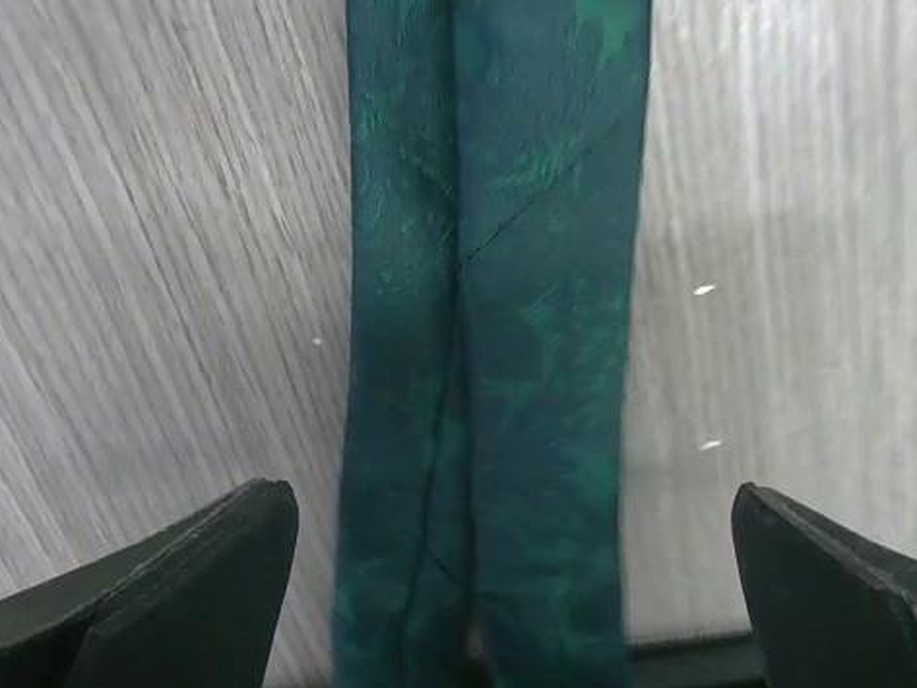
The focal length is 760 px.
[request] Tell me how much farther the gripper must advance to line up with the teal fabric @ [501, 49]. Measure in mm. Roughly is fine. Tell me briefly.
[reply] The teal fabric @ [501, 49]: 38mm.
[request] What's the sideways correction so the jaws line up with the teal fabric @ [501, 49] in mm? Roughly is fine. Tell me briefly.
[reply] 1mm to the left.
